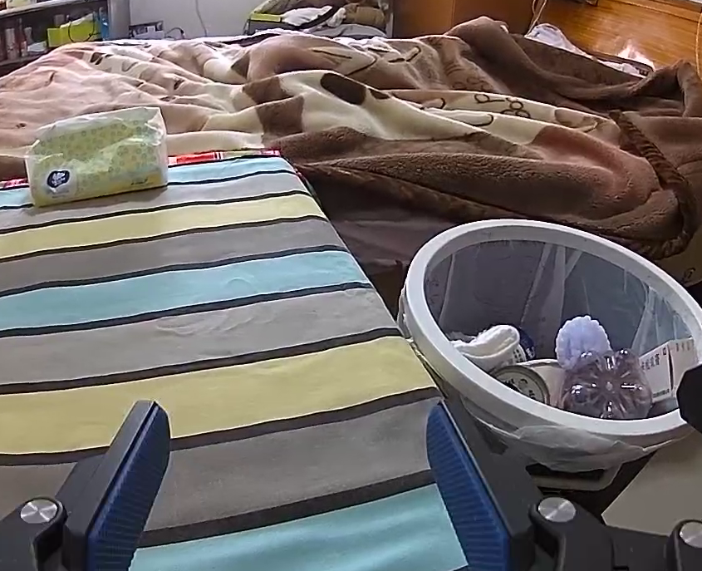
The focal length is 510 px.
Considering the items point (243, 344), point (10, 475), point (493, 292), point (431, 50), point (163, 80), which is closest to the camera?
point (10, 475)

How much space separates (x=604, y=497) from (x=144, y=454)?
279mm

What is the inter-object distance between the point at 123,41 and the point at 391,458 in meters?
1.897

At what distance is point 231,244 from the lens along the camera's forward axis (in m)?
0.376

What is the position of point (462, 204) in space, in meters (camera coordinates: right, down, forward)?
(0.141, -0.101, 0.627)

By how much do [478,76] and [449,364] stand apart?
100.8cm

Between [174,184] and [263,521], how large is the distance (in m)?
0.359

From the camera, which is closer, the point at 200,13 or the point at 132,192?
the point at 132,192

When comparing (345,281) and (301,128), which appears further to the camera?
(301,128)

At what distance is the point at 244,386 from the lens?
260 mm

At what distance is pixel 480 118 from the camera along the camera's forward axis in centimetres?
86.2

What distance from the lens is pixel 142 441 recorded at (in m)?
0.096

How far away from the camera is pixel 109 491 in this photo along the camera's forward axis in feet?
0.259

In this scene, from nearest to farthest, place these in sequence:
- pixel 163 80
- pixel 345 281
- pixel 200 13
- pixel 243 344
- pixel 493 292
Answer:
pixel 243 344, pixel 345 281, pixel 493 292, pixel 163 80, pixel 200 13

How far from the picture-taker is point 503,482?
0.286 ft

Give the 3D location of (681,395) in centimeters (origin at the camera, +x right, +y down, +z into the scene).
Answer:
(10.0, 3.3, 12.8)

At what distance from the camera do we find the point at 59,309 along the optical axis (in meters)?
0.296

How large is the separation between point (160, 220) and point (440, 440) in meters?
0.354

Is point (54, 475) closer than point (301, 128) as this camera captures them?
Yes

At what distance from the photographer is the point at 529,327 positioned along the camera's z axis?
455 millimetres

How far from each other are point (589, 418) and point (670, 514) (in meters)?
0.740

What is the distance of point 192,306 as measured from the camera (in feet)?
1.025

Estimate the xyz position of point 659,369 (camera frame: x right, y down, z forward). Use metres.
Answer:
(0.200, 0.054, 0.283)
